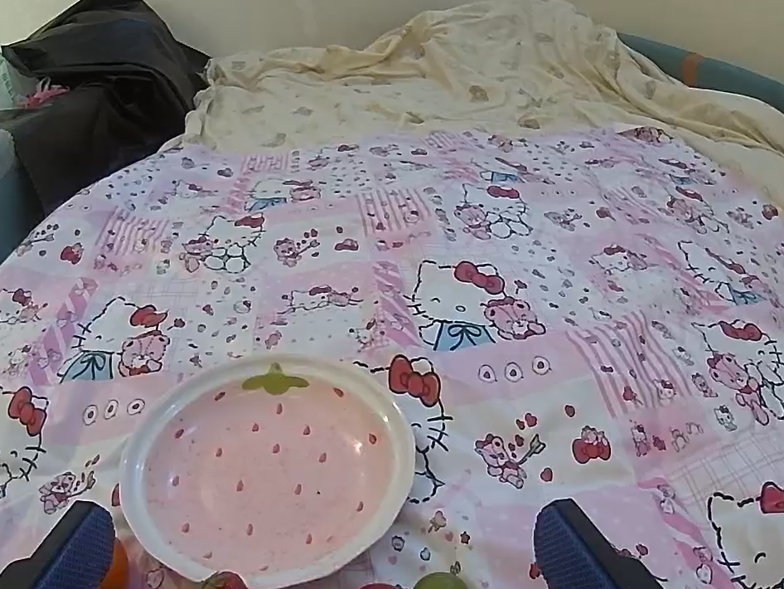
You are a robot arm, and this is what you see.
30 centimetres of clearance, enough for the pink strawberry-patterned plate?
yes
I need to know which is nearer the camera, the cream sheet at (512,64) or the pink strawberry-patterned plate.
the pink strawberry-patterned plate
